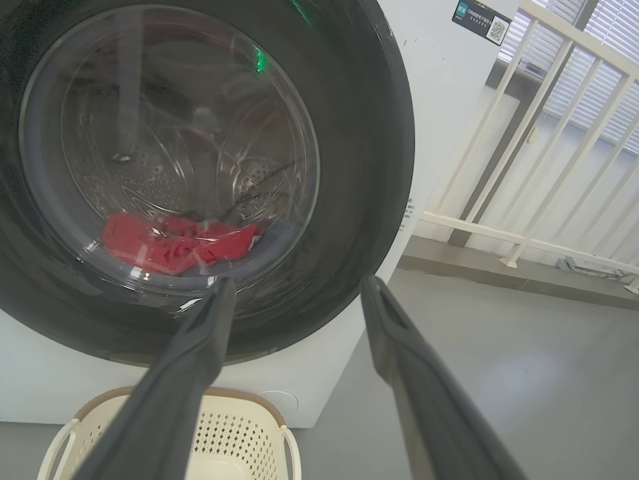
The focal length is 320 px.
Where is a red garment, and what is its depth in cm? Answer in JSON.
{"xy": [168, 244], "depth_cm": 44.0}
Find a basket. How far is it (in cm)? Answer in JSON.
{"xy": [242, 437], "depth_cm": 54.1}
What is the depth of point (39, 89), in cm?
29.1
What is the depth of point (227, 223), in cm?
45.1
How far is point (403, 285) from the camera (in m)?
1.344
